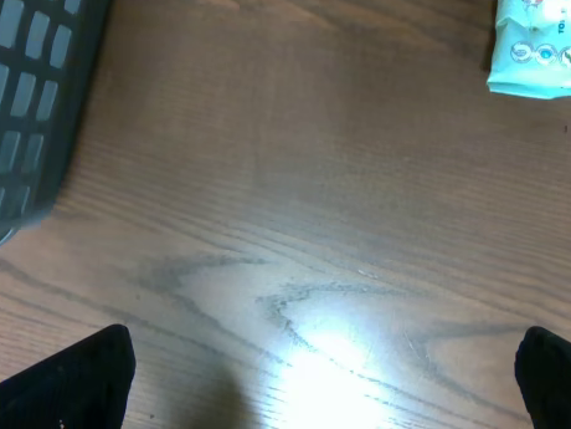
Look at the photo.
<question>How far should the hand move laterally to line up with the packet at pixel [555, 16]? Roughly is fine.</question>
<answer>Right 15 cm</answer>
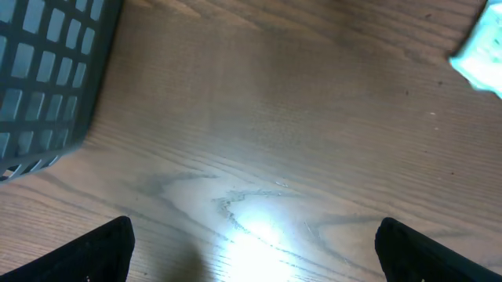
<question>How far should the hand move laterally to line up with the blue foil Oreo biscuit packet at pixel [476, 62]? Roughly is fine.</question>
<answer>Right 25 cm</answer>
